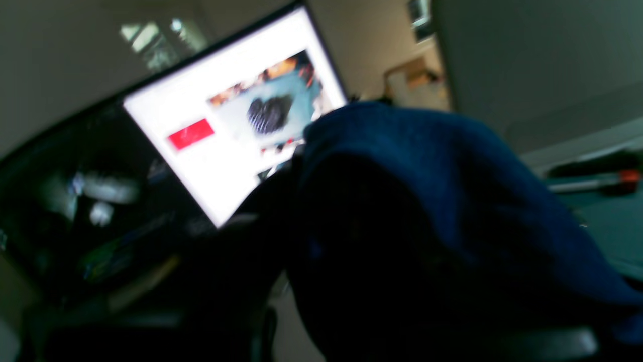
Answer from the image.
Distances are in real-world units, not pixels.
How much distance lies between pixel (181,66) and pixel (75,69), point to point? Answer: approx. 575mm
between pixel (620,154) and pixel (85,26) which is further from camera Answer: pixel (85,26)
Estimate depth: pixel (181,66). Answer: approx. 487mm
